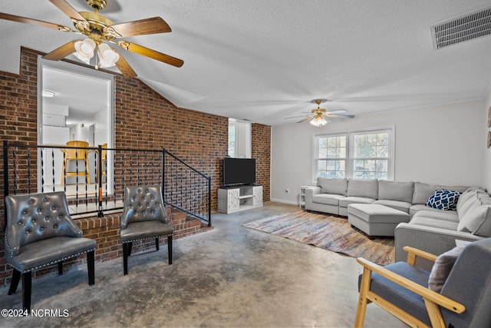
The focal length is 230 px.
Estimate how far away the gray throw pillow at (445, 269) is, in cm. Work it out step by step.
Edges: (460, 241), (430, 290)
Actual size ≈ 34.8 cm
Size in the image = sqrt((460 - 430)^2 + (290 - 241)^2) = 57 px
Depth = focal length * actual size / size in the image = 230 * 34.8 / 57 = 140.4 cm
